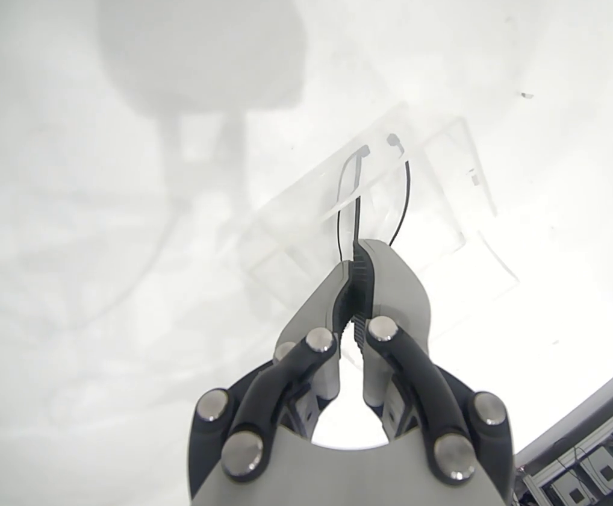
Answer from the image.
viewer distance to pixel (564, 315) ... 22 centimetres
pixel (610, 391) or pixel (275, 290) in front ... pixel (275, 290)
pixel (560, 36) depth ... 11 centimetres
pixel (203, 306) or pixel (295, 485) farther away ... pixel (203, 306)
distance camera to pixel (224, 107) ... 12 centimetres
